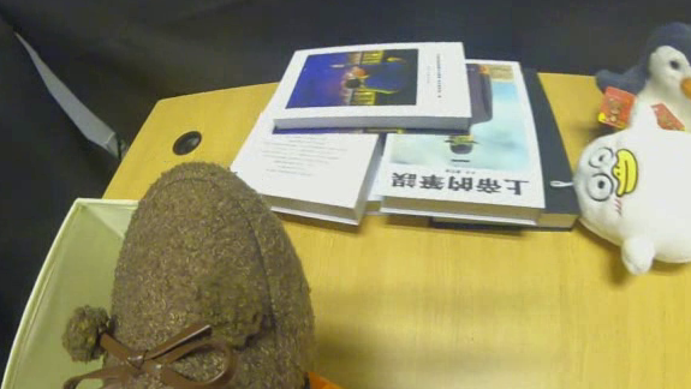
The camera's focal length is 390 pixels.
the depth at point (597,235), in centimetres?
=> 37.0 cm or so.
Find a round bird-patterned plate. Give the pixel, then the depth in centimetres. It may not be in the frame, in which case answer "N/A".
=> N/A
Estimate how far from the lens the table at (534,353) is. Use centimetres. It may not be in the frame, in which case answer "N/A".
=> Looks like 31.5 cm.
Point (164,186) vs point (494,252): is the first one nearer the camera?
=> Yes.
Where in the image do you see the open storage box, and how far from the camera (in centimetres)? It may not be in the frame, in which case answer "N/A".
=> (42,341), 26.4 cm
